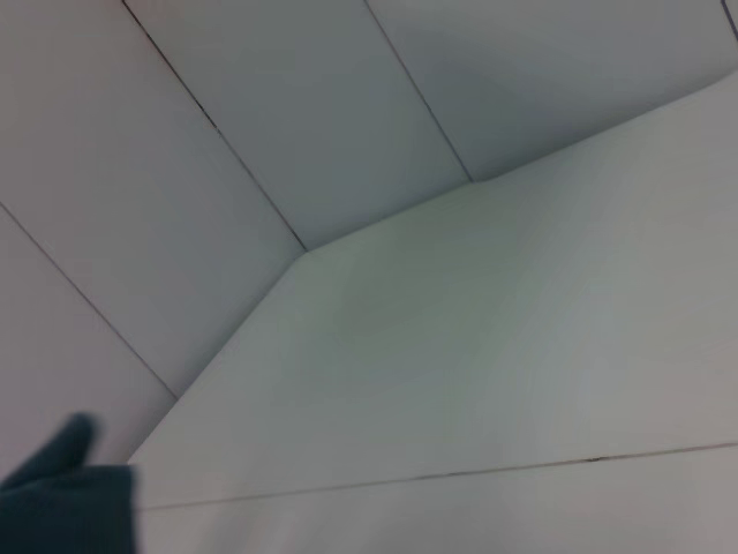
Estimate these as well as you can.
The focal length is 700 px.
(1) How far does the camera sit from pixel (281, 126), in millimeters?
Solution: 1156 mm
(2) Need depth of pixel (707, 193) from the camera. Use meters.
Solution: 0.642 m
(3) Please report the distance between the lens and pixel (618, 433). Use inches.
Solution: 18.2 in
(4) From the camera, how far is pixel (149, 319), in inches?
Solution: 42.2 in
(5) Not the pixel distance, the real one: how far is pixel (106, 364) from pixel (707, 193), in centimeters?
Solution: 80.6 cm
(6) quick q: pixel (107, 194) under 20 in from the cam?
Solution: no
